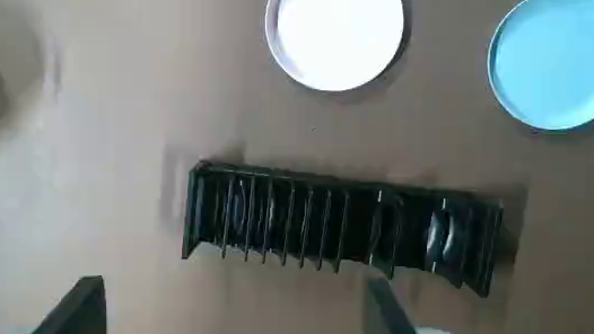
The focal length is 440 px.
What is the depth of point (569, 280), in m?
0.62
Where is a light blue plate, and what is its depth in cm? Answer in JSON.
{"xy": [555, 53], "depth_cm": 59.5}
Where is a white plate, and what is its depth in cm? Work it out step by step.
Pixel: (333, 14)
Opposite edges: (265, 21), (403, 21)
Size in pixels = 403 - 265 = 138 px
Actual size ≈ 18.8 cm
Distance from the camera = focal length · actual size / size in pixels = 440 · 18.8 / 138 = 59.9 cm
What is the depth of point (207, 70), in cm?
62.3
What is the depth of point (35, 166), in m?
0.65
